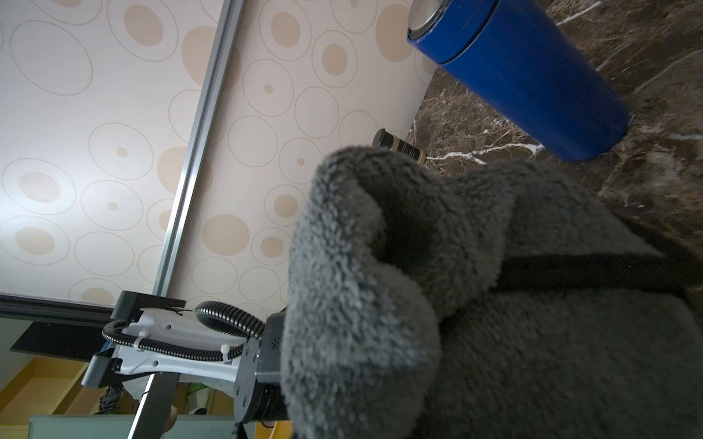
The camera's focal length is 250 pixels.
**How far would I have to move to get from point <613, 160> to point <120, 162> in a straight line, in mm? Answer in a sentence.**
The distance from point <613, 160> to point <120, 162> is 767mm.

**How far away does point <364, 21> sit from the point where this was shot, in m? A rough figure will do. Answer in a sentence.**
From the lens, point <364, 21> is about 0.54m away.

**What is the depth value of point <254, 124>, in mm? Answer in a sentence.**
Point <254, 124> lies at roughly 542mm from the camera.

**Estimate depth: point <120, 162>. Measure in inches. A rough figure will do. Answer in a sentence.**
From the lens, point <120, 162> is about 20in away.

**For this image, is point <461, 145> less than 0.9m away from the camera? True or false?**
true

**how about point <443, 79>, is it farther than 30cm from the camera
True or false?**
true

